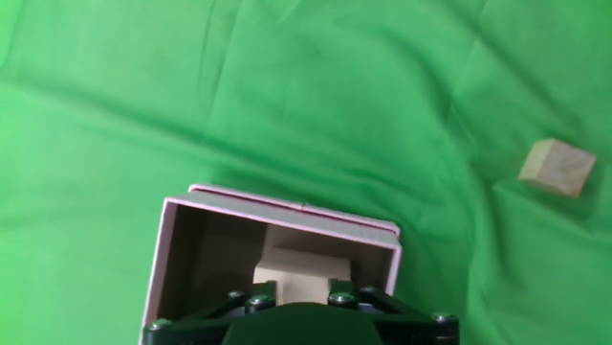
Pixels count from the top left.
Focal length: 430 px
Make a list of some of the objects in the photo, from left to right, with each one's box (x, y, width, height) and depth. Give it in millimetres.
green cloth: [0, 0, 612, 345], 325 mm
white box: [142, 185, 260, 142], 336 mm

